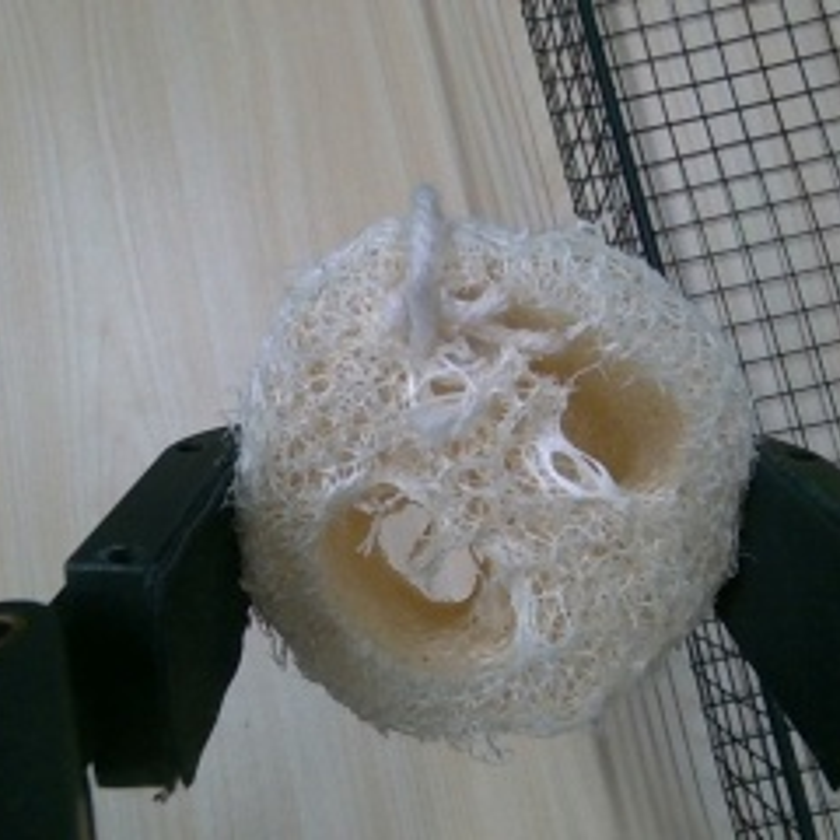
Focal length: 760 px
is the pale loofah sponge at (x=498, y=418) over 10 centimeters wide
No

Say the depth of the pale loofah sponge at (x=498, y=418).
~2.9 inches

